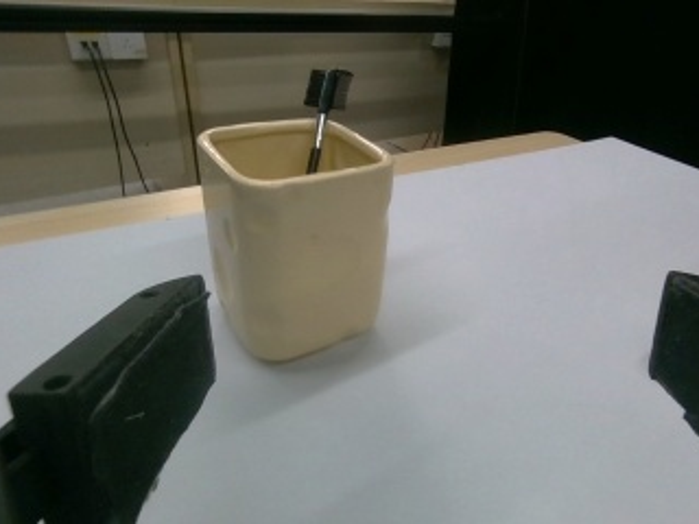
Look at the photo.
**Question:** Which lies at a shorter distance from the camera: the white worktop @ x=534, y=317 or the spot at x=51, y=22?
**Answer:** white worktop @ x=534, y=317

**Question:** I need to know if the cream cup @ x=295, y=239 is closer than 100 millimeters to the camera.
**Answer:** no

**Question:** Depth estimate for the thin dark-tipped brush @ x=320, y=112, please. [millimeters] A rough figure will do. Leave out the unit.
**Answer:** 274

**Question:** From where this photo was taken, how far away is the spot at x=693, y=311 in millimeters? A rough figure will do. Leave out the unit.
**Answer:** 72

**Question:** depth from camera for the spot at x=193, y=234
[millimeters] A rough figure will do. Leave out the unit.
**Answer:** 373

